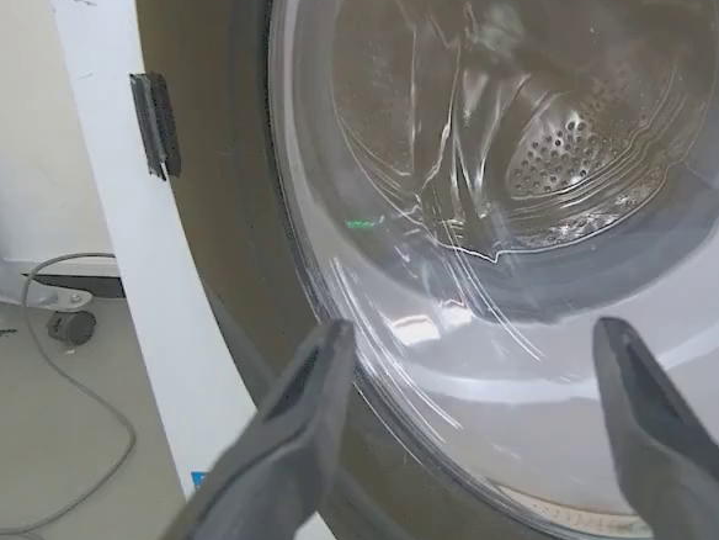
Question: Quick one: depth of the spot at <51, 379>?
Answer: 982 mm.

Question: Farther one, the spot at <207, 427> or the spot at <67, 269>?
Answer: The spot at <67, 269>.

Question: In this picture, how far from the camera is the spot at <156, 509>?
Answer: 734 mm.

Question: Could you estimate how far the spot at <35, 535> is from the camera?
Answer: 725 mm.

Question: If you stretched a string from the spot at <207, 427> straight to the spot at <51, 379>, how long would it be?
Answer: 532 mm.

Question: Give the depth of the spot at <20, 204> relative to the camera.
Answer: 1097 mm.

